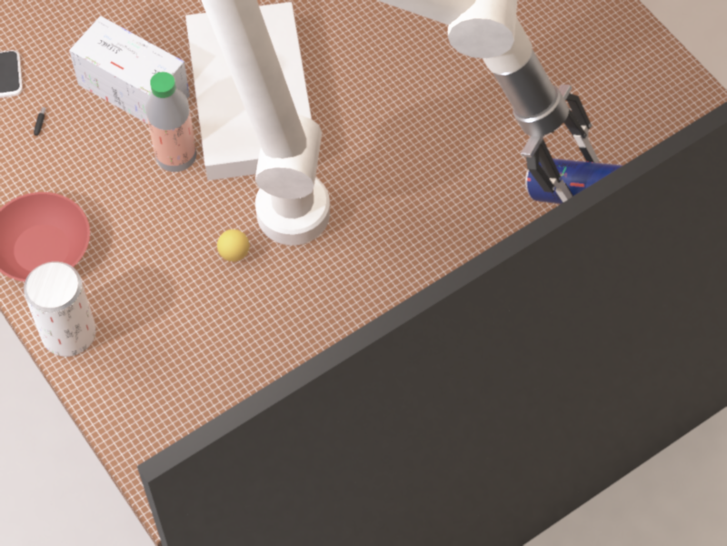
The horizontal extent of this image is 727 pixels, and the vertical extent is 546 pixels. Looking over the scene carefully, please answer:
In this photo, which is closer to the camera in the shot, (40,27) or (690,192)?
(690,192)

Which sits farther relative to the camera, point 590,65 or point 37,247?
point 590,65

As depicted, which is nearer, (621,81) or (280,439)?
(280,439)

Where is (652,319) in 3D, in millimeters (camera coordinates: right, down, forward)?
(361, 59, 2107)

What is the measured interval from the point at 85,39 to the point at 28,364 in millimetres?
764

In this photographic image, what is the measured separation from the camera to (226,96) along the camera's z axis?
84.81 inches

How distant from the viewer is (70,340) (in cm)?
197.9

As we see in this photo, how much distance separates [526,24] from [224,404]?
67.5 cm

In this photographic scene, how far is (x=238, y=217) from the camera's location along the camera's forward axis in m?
2.108

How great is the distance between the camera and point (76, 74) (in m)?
2.185

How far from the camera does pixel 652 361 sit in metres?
2.250

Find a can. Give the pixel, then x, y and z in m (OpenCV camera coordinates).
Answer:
(60, 308), at (-0.345, 0.041, 1.912)

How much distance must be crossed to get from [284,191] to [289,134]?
0.314 ft

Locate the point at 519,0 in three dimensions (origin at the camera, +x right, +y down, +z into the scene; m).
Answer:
(0.210, -0.368, 2.272)

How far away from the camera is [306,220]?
2.065 metres

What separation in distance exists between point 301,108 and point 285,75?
0.186 ft

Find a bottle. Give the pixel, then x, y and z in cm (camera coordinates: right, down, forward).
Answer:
(170, 124), at (-23.5, -18.1, 204.8)

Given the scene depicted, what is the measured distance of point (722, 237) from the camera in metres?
2.024

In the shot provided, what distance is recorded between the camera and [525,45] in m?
1.812
